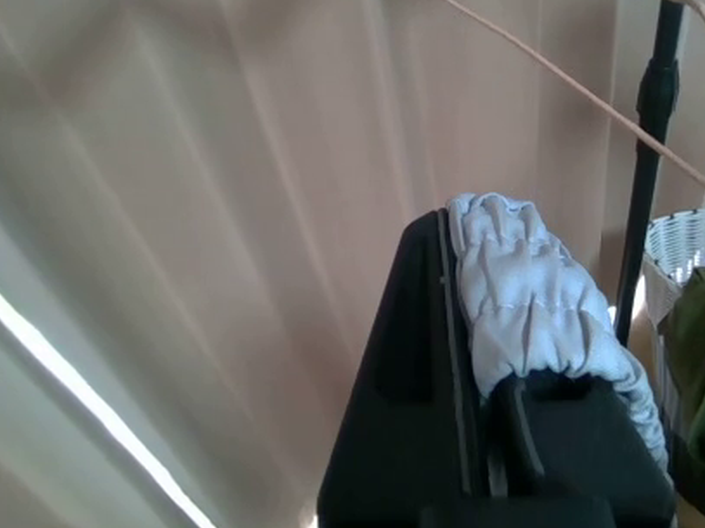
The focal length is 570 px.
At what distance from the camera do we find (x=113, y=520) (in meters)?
0.70

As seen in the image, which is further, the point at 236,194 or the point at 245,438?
the point at 245,438

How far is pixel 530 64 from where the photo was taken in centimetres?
65.3

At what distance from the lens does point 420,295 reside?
0.09 meters

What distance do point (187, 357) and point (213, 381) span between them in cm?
6.1

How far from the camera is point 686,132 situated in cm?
95.2

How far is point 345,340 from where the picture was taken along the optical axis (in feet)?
2.53

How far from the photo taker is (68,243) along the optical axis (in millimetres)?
489

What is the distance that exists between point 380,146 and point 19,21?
31.2 centimetres

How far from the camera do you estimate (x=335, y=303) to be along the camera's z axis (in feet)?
2.38

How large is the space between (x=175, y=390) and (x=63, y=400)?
0.12 m

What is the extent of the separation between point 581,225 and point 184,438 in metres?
0.67

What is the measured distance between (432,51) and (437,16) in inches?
1.35

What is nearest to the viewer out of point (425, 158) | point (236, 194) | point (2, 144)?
point (2, 144)

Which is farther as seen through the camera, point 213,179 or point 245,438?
point 245,438

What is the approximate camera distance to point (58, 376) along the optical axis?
52.9cm

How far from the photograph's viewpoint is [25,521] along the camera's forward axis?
2.194 feet

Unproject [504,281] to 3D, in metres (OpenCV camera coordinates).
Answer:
(0.023, 0.003, 0.085)

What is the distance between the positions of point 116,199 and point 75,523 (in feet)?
1.40

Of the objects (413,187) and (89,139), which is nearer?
(89,139)

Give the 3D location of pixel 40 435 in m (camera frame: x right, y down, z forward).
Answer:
(-0.298, 0.165, 0.578)

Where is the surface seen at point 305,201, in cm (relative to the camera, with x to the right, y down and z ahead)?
(-5.0, -6.9, 62.5)

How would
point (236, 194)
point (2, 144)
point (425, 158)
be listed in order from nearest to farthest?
point (2, 144), point (236, 194), point (425, 158)
